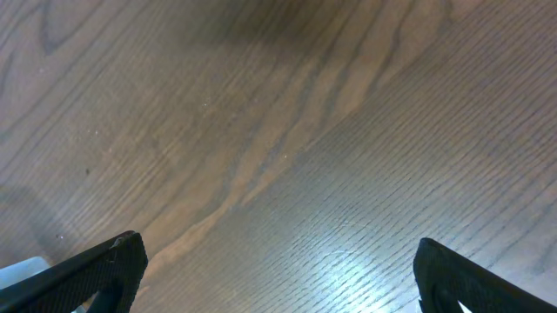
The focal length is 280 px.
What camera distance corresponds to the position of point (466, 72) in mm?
203

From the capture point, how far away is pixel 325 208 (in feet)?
0.780

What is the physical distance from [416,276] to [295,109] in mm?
164

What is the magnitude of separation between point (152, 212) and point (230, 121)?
12.3cm

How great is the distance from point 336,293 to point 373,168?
4.48 inches

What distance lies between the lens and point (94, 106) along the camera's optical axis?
0.282 metres

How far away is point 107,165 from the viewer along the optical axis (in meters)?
0.286

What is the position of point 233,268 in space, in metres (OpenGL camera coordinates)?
(-0.040, -0.106, -0.264)

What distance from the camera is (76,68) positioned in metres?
0.283

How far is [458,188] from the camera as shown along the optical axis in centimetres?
21.2

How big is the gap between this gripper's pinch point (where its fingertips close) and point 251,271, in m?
0.182

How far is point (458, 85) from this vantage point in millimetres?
205

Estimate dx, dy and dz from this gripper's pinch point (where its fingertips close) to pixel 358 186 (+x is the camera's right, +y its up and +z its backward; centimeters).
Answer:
(6.7, 0.9, -13.5)

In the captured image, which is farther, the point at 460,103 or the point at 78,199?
the point at 78,199

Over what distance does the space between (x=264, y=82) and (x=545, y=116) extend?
205 millimetres

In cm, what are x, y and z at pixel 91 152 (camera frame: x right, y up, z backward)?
(-19.0, 0.3, -28.9)

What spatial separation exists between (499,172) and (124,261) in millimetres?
242

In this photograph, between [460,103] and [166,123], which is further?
[166,123]

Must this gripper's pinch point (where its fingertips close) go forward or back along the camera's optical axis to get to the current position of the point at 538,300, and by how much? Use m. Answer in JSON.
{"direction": "back", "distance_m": 0.036}

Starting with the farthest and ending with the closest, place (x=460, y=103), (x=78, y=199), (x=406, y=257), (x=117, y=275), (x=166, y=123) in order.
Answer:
(x=78, y=199)
(x=166, y=123)
(x=406, y=257)
(x=460, y=103)
(x=117, y=275)

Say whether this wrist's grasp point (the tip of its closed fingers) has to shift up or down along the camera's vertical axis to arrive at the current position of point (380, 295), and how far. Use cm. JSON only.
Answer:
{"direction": "down", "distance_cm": 8.2}

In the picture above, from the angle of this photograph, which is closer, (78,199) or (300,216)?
(300,216)

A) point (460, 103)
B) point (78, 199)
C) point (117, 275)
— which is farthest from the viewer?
point (78, 199)

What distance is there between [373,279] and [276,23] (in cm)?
22.8

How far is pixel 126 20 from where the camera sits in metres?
0.264

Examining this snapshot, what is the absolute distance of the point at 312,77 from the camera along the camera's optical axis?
229mm

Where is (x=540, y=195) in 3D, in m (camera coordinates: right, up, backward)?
(0.189, -0.029, -0.200)
